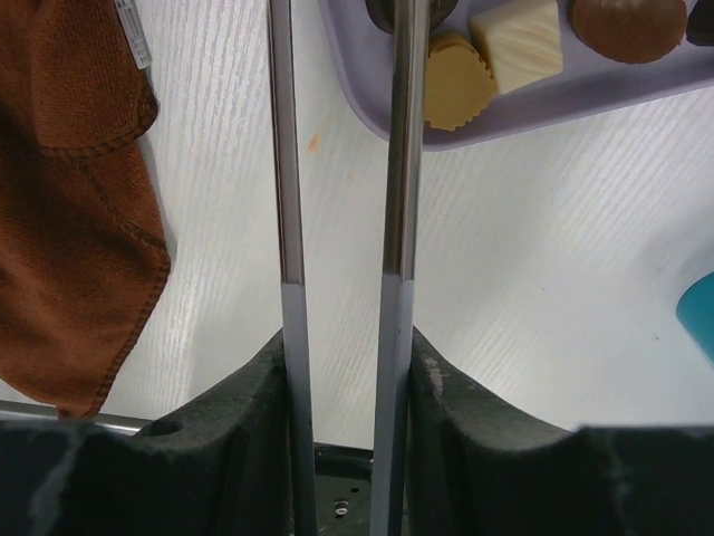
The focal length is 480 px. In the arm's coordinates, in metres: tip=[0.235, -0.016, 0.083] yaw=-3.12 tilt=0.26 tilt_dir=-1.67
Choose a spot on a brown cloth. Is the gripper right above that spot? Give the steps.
Brown cloth: at (23, 262)
Spot straight below the gripper: (345, 210)
Offset right in the image ≈ -0.122 m
Offset up in the image ≈ 0.000 m
Image right, in the arm's axes = (cos(yaw), sin(yaw)) = (cos(-3.12), sin(-3.12)) = (-1.000, -0.022)
Image up, in the arm's axes = (-sin(yaw), cos(yaw)) = (0.022, -1.000)
Move = offset right × image right + offset up × image up = -0.122 × (-1.000, -0.022) + 0.000 × (0.022, -1.000) = (0.122, 0.003) m
Goal = tip + move = (0.235, -0.016) + (0.122, 0.003) = (0.357, -0.013) m
Distance to move = √(0.122² + 0.003²) = 0.122 m
Lined up (within 0.02 m)? 0.122 ≥ 0.02, so no
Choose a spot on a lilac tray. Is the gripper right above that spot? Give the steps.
Lilac tray: at (599, 84)
Spot straight below the gripper: (345, 210)
Offset right in the image ≈ 0.094 m
Offset up in the image ≈ 0.054 m
Image right, in the arm's axes = (cos(yaw), sin(yaw)) = (cos(-3.12), sin(-3.12)) = (-1.000, -0.022)
Image up, in the arm's axes = (-sin(yaw), cos(yaw)) = (0.022, -1.000)
Move = offset right × image right + offset up × image up = 0.094 × (-1.000, -0.022) + 0.054 × (0.022, -1.000) = (-0.093, -0.056) m
Goal = tip + move = (0.235, -0.016) + (-0.093, -0.056) = (0.142, -0.072) m
Distance to move = √((-0.093)² + (-0.056)²) = 0.109 m
Lined up (within 0.02 m)? 0.109 ≥ 0.02, so no
